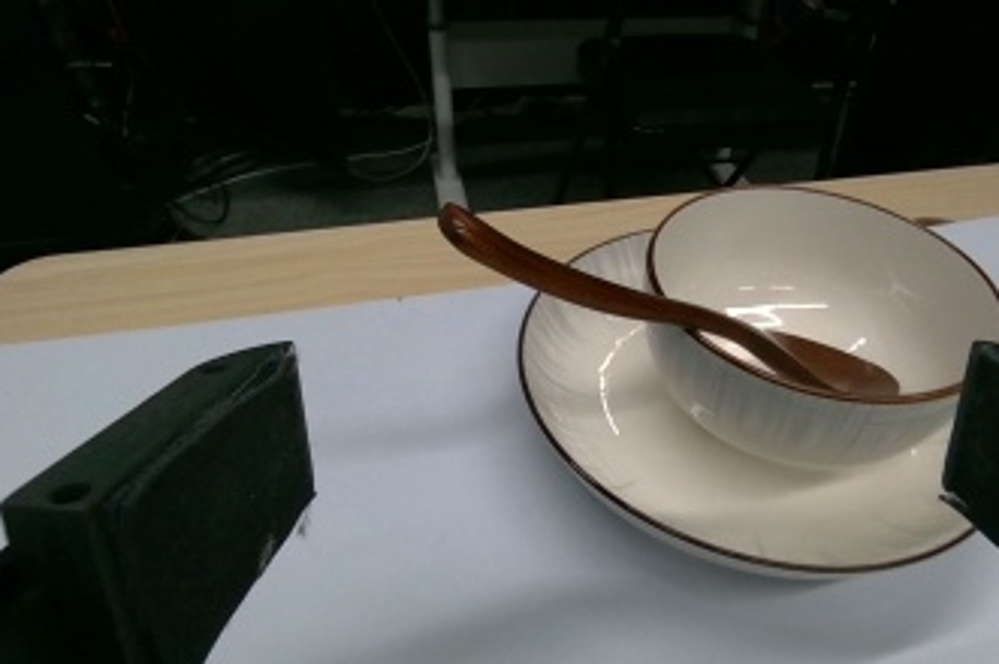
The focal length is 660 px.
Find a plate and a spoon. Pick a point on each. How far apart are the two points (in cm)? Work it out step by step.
Plate: at (771, 520), depth ≈ 22.2 cm
Spoon: at (798, 366), depth ≈ 20.3 cm
Offset across the image ≈ 5.3 cm
Depth offset = 22.2 - 20.3 = 1.9 cm
Straight-line distance = √(offset across the image² + depth offset²) = √(5.3² + 1.9²) = 5.6 cm
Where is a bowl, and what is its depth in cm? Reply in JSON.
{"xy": [801, 261], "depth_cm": 25.5}
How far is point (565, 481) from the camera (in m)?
0.237
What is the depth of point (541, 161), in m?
1.793
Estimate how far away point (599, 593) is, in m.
0.206
